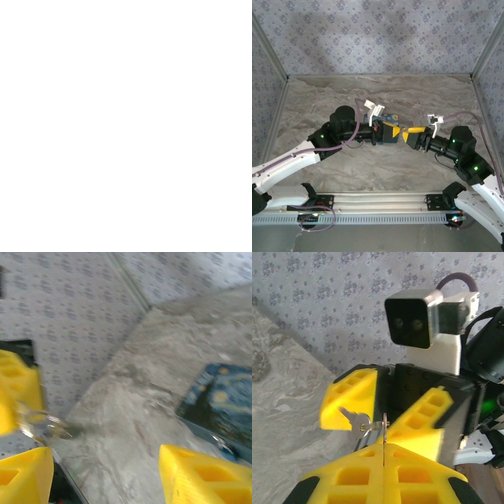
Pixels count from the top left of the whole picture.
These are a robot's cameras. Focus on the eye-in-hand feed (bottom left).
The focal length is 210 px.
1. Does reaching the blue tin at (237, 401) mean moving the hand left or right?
right
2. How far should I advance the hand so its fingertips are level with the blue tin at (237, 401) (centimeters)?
19.5
